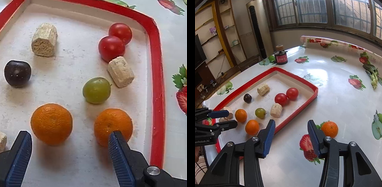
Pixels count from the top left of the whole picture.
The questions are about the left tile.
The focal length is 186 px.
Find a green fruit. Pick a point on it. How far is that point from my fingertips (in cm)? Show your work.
Where the fingertips would meet: at (69, 135), depth ≈ 13.1 cm
Green fruit: at (96, 90), depth ≈ 17.3 cm
Ahead = object depth - fingertip depth = 17.3 - 13.1 = 4.2 cm
Right of the fingertips ≈ 2.6 cm
Down from the fingertips ≈ -3.2 cm
Distance = √(ahead² + right² + down²) = √(4.2² + 2.6² + (-3.2)²) = 5.9 cm
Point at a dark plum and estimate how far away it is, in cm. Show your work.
Position in the image: (17, 73)
Edge pixels: (4, 73), (31, 75)
Size in the image = √((31 - 4)² + (75 - 73)²) = 27 px
True size ≈ 2.7 cm
Depth = focal length × true size / size in the image = 186 × 2.7 / 27 = 18.6 cm
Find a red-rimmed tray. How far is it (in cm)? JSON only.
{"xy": [157, 70], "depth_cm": 20.0}
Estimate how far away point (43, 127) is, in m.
0.141
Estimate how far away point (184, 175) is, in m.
0.155
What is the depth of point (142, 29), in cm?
26.4
